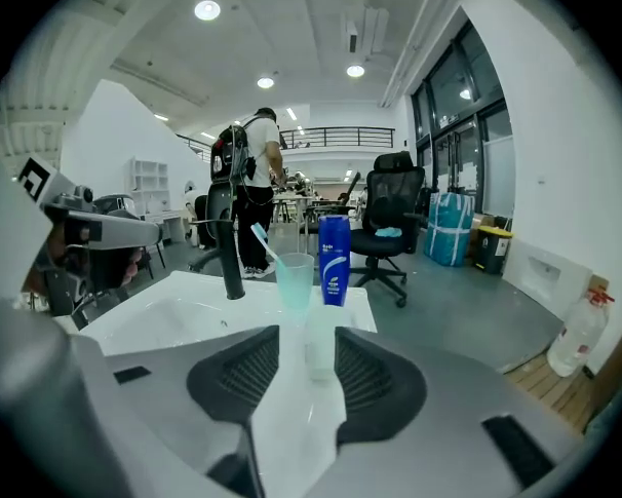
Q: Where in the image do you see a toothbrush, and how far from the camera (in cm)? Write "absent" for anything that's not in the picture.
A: (261,236), 27.5 centimetres
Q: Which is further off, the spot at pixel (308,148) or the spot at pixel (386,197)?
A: The spot at pixel (308,148), it's more distant.
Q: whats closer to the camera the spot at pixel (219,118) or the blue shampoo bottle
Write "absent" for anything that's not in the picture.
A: the blue shampoo bottle
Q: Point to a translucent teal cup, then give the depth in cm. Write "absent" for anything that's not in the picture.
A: (293,277), 26.8 centimetres
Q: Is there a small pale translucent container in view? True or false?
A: true
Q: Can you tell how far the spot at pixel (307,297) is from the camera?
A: 29.6 centimetres from the camera.
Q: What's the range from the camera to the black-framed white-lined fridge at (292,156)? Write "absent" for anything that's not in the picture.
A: absent
